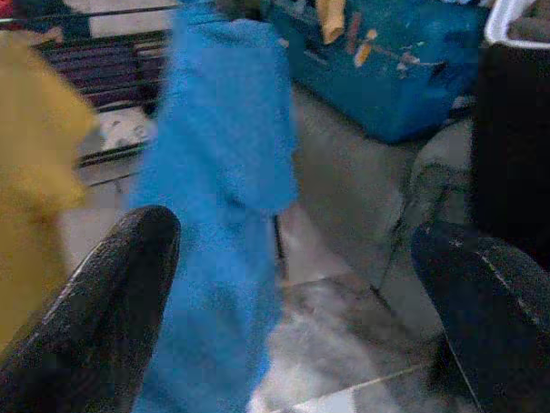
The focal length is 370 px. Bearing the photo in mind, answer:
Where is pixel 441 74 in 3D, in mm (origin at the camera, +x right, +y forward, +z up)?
(299, 655, 238)

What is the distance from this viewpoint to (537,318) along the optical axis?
6.0cm

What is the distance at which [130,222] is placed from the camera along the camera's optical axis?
0.274 feet

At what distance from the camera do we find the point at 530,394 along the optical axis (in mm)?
61

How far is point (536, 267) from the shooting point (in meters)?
0.07

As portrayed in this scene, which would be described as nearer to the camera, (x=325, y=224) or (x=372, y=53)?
(x=372, y=53)

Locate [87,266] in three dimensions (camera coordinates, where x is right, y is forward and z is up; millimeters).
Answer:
(-35, 68, -11)

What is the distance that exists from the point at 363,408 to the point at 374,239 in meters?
0.36

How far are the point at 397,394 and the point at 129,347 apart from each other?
88.5 cm

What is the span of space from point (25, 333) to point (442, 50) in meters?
0.71

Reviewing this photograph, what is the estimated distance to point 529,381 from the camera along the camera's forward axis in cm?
6.1

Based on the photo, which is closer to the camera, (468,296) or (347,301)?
(468,296)

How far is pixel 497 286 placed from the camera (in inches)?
2.67

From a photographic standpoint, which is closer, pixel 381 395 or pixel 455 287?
pixel 455 287

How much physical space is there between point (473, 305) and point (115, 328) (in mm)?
69

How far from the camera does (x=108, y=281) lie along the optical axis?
65 mm

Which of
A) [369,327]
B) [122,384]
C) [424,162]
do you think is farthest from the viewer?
[369,327]

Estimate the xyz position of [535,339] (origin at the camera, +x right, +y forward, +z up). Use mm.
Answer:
(43, 60, -22)

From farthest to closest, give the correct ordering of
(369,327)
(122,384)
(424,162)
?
(369,327) → (424,162) → (122,384)

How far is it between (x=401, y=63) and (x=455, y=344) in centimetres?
66.2

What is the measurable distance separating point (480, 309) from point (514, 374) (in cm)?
1.2

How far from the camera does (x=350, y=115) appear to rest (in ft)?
2.69

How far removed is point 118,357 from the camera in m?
0.07
